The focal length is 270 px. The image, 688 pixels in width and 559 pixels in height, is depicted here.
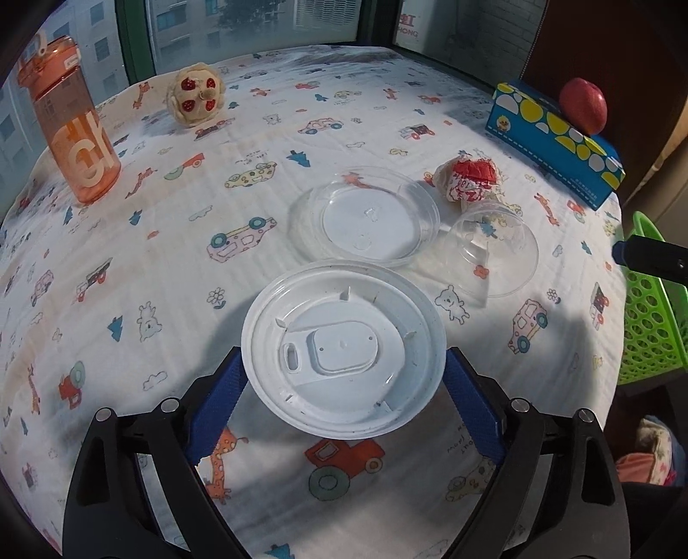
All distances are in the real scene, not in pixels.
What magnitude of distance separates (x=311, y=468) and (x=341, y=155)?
9.94 inches

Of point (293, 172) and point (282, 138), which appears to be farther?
point (282, 138)

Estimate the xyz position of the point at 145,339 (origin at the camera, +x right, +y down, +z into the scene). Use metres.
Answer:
(-0.132, 0.040, 0.134)

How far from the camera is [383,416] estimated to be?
9.9 centimetres

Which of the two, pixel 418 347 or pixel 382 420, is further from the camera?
pixel 418 347

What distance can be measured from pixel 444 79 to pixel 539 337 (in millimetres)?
578

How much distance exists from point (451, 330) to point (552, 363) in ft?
0.302

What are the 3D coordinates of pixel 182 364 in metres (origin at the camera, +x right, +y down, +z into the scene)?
(-0.097, 0.052, 0.131)

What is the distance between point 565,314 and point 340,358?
0.193m

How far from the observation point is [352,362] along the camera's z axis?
119 millimetres

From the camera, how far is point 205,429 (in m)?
0.066

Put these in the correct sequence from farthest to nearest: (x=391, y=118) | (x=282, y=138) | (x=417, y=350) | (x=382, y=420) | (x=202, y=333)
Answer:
(x=391, y=118)
(x=282, y=138)
(x=202, y=333)
(x=417, y=350)
(x=382, y=420)

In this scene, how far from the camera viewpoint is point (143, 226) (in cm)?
17.8

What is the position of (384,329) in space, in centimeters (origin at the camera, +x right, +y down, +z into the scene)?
(1.9, 2.5, 12.9)

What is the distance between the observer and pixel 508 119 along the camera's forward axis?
278mm

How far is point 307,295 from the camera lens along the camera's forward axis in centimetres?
13.4

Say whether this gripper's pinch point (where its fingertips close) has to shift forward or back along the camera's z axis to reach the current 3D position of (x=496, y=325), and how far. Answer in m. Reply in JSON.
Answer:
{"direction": "forward", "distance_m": 0.029}

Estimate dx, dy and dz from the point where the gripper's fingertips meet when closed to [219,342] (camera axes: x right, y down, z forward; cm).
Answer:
(-7.4, 0.4, 1.0)

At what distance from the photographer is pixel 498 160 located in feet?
0.890

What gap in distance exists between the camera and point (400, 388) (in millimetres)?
109

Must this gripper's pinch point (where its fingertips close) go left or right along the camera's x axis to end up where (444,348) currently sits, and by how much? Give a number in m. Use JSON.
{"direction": "right", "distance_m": 0.044}

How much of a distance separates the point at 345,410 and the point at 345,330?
39 mm

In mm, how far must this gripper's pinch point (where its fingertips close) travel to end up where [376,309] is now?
25

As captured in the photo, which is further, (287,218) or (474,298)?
(287,218)

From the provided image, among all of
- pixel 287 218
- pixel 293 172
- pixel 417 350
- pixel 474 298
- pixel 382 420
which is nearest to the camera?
pixel 382 420

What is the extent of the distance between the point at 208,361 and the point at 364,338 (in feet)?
0.299

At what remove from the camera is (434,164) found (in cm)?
24.6
